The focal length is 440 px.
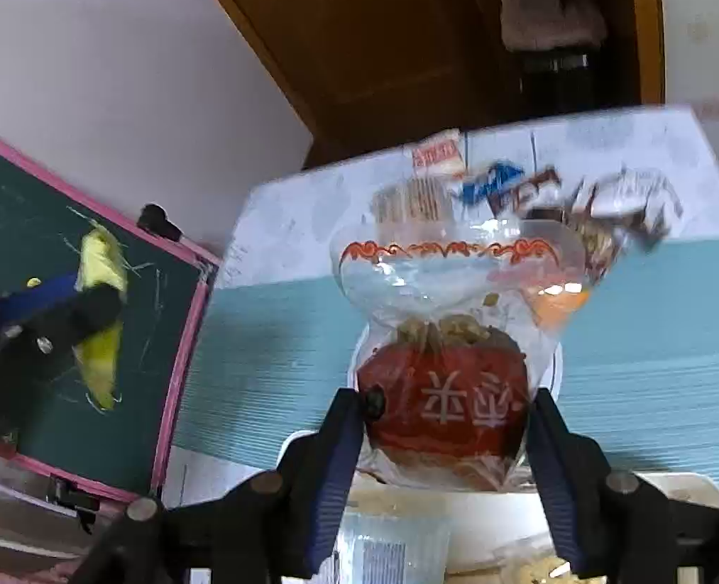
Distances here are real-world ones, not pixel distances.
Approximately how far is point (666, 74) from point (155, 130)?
1344 mm

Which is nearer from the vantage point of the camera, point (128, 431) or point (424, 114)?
point (128, 431)

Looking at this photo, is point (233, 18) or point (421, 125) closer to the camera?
point (233, 18)

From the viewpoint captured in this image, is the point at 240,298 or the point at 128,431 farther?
the point at 128,431

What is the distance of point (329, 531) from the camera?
78 mm

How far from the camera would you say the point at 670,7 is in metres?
0.531

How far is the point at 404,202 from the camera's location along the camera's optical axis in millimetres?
449

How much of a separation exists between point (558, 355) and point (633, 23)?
0.728 meters

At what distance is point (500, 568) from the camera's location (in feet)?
0.864

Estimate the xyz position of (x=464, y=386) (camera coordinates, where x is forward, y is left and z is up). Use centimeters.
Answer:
(9.6, -2.4, -2.2)

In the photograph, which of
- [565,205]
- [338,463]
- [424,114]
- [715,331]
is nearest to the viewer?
[338,463]

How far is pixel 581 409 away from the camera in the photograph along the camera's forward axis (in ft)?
0.989

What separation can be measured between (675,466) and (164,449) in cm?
79.2

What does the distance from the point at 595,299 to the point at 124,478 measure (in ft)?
2.594

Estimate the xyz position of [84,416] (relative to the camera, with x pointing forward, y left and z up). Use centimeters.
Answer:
(64.0, 50.4, -21.6)

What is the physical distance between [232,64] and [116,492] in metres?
1.398

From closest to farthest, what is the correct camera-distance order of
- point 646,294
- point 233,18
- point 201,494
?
point 646,294
point 201,494
point 233,18

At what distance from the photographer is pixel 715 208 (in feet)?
1.019

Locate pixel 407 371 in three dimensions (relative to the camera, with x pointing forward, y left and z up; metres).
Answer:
(0.103, -0.011, -0.019)

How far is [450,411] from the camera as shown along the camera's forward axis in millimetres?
97

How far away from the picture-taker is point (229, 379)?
1.676 ft

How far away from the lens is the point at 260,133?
154.5 centimetres

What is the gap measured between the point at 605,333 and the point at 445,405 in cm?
28.9
